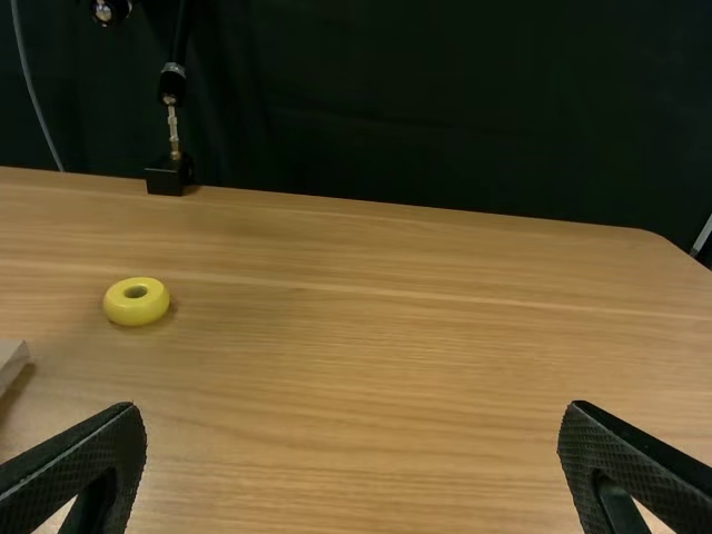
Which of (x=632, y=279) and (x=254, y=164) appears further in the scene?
(x=254, y=164)

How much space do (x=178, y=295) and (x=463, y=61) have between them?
51.2 centimetres

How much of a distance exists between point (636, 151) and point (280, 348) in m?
0.66

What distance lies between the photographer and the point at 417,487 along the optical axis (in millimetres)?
250

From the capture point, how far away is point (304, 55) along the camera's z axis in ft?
2.05

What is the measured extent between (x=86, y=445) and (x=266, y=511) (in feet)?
0.60

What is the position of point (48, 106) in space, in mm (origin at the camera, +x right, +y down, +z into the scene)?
(-465, -252, 661)

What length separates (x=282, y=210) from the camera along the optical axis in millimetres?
563

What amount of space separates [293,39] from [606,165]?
52.8 centimetres

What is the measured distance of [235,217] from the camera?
1.746 ft

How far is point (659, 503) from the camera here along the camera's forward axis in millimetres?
64

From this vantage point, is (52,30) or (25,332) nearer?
(25,332)

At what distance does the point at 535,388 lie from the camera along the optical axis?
32.9 cm

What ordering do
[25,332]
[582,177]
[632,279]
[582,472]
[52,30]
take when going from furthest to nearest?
[582,177] > [52,30] > [632,279] > [25,332] > [582,472]

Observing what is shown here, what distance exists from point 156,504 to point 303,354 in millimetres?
141

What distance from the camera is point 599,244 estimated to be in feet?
1.89

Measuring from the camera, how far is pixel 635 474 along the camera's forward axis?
0.227 feet

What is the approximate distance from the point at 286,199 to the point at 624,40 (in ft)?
1.73

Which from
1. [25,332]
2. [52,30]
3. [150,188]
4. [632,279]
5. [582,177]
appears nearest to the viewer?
[25,332]

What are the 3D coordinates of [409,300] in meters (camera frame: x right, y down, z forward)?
(0.058, 0.031, 0.415)

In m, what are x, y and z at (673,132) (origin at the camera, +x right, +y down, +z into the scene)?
(0.504, -0.212, 0.663)

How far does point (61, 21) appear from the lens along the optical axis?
60.1 cm

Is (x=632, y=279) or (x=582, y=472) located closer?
(x=582, y=472)
